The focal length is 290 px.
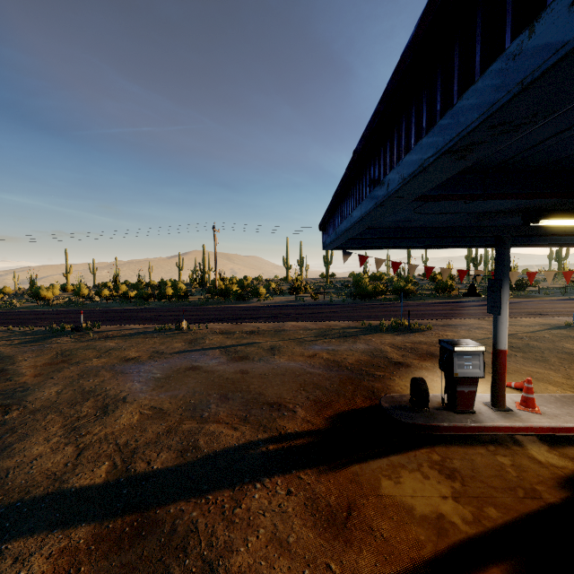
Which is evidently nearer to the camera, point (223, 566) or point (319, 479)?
point (223, 566)

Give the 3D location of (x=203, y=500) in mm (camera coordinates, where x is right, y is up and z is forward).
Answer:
(-1242, -3168, 4250)

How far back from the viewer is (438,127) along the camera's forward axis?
5.20ft

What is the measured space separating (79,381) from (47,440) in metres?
3.67

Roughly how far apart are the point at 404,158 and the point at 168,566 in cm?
488

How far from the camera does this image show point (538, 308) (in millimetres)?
19672

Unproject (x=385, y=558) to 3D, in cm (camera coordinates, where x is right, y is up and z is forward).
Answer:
(118, -326, 345)

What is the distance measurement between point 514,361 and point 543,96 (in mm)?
11924

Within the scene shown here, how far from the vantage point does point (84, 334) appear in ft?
51.6

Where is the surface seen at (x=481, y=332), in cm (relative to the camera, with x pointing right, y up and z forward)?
(937, -219, 1385)

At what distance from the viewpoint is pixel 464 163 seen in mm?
1684

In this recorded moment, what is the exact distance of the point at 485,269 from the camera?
46250 mm

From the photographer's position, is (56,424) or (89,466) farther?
(56,424)

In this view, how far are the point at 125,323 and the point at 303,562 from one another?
1837 cm

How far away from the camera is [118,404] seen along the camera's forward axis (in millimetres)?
7484

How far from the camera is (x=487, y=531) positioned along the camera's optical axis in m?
3.71

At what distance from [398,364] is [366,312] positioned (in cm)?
1047

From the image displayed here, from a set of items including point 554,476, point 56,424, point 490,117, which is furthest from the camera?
point 56,424

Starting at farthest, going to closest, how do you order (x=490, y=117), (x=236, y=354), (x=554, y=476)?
(x=236, y=354) > (x=554, y=476) > (x=490, y=117)

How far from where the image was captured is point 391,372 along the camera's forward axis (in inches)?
364

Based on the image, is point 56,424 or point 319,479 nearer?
point 319,479

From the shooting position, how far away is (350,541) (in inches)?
143

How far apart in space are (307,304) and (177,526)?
22.7m
